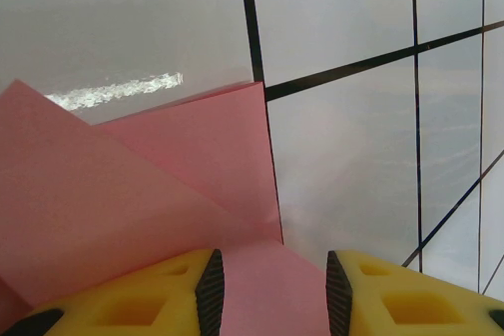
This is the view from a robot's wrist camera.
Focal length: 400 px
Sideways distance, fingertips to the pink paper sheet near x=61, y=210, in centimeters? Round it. left 4cm
